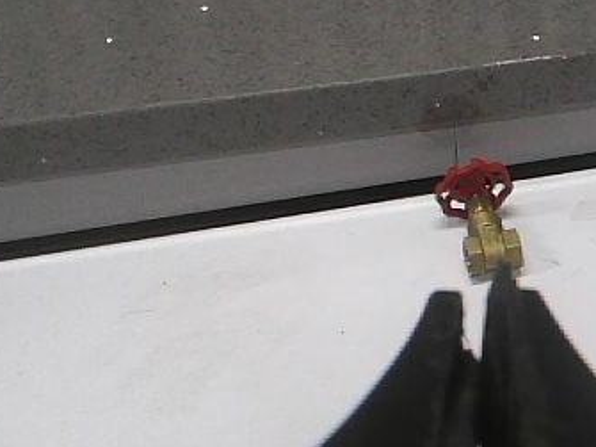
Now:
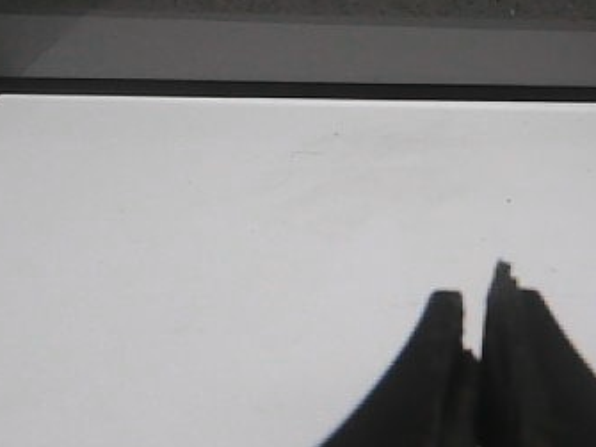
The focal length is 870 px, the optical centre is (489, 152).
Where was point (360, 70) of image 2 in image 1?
[179, 205]
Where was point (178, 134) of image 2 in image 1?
[0, 312]
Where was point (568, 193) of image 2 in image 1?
[396, 313]
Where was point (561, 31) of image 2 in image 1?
[370, 141]
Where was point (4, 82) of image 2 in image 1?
out of view
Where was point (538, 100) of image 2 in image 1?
[360, 203]
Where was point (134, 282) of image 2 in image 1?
out of view
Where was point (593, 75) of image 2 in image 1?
[408, 173]
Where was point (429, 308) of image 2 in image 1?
on the gripper
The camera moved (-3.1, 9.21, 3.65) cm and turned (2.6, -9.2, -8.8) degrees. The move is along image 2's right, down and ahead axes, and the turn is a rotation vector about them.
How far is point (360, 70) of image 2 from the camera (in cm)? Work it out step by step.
Match in image 1: (179, 205)
Lens distortion: small
Without the rotation = (179, 205) rotated by (-2.6, 9.2, 8.8) degrees = (321, 206)
Shift in y = 206 - 70 = 136 px
Pixels from centre = 206 - 152 = 54 px
Depth = (focal length · move down - pixels from centre · move ahead) / shift = (870 · 9.21 - 54 · 3.65) / 136 = (8012.7 - 197.1) / 136 = 7815.6 / 136 = 57.5 cm
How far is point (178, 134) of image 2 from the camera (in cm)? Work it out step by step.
Match in image 1: (0, 312)
Lens distortion: small
Without the rotation = (0, 312) rotated by (-2.6, 9.2, 8.8) degrees = (147, 278)
Shift in y = 278 - 134 = 144 px
Pixels from centre = 278 - 152 = 126 px
Depth = (focal length · move down - pixels from centre · move ahead) / shift = (870 · 9.21 - 126 · 3.65) / 144 = (8012.7 - 459.9) / 144 = 7552.8 / 144 = 52.5 cm
